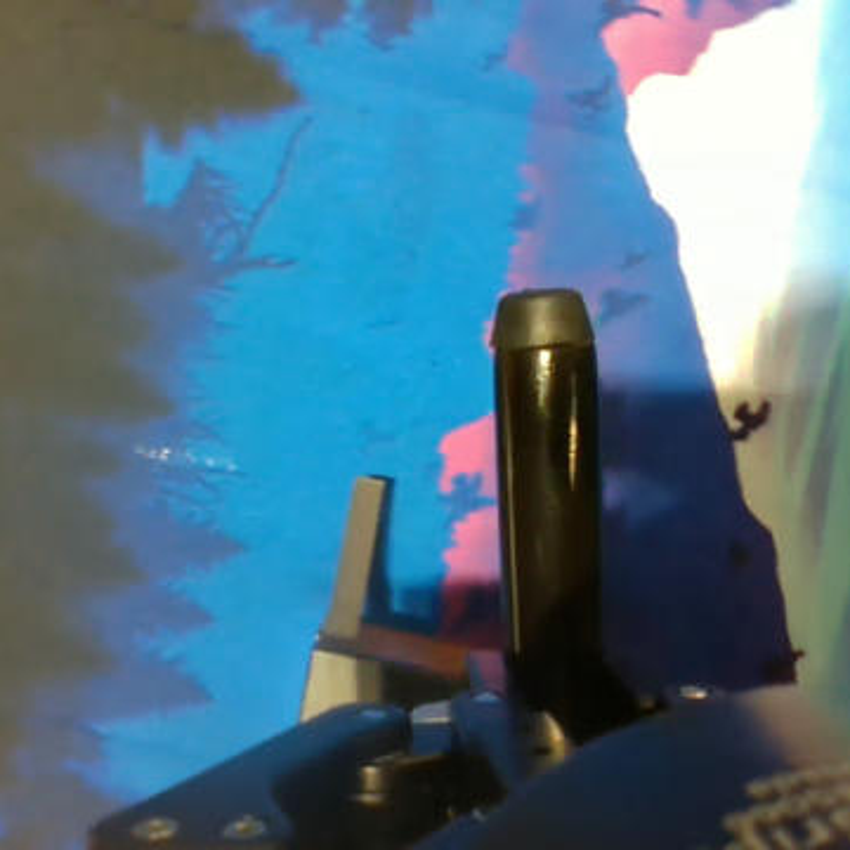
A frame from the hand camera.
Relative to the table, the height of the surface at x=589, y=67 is 0.0 centimetres.
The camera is 34.4 centimetres above the table.
